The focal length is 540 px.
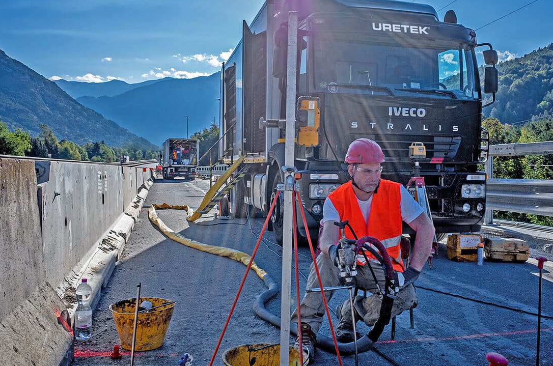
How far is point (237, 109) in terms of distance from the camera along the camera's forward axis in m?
12.3

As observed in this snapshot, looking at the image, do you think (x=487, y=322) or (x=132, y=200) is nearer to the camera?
(x=487, y=322)

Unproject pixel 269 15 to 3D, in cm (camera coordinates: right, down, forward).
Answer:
(-12, -293, 934)

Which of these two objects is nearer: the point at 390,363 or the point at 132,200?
the point at 390,363

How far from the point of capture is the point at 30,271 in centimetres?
373

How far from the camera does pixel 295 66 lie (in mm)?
3036

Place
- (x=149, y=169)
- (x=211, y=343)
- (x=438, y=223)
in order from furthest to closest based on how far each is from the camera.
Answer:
(x=149, y=169), (x=438, y=223), (x=211, y=343)

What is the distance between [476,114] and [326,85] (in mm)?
2481

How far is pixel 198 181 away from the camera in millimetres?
45288

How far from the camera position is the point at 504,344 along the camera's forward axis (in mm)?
4224

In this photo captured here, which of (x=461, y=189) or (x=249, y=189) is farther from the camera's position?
(x=249, y=189)

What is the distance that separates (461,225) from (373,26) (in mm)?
3314

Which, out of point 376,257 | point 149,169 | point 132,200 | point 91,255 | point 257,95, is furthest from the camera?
point 149,169

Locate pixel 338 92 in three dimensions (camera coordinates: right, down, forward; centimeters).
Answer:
(88, -130, 762)

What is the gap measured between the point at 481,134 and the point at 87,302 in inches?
256

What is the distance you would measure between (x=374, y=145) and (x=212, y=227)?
28.2 feet

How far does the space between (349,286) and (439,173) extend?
16.5ft

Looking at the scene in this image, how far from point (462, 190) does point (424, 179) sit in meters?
0.64

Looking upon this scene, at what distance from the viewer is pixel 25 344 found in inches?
124

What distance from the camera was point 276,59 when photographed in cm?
771

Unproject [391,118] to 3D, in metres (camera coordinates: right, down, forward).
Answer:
(1.68, -0.94, 7.75)

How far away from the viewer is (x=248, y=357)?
3361mm

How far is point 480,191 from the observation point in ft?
26.9
